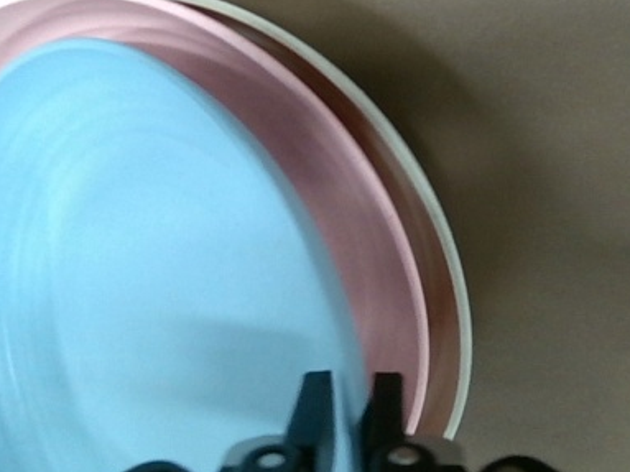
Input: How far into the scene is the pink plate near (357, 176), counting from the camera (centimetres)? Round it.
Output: Approximately 17 centimetres.
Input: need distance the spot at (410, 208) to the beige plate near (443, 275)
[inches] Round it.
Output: Approximately 1 inch.
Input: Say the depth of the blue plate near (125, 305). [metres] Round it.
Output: Approximately 0.23 metres.
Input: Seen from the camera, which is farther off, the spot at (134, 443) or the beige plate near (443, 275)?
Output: The spot at (134, 443).
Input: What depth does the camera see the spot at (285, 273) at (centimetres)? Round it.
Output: Approximately 19 centimetres.
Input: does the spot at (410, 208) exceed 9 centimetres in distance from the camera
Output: Yes.
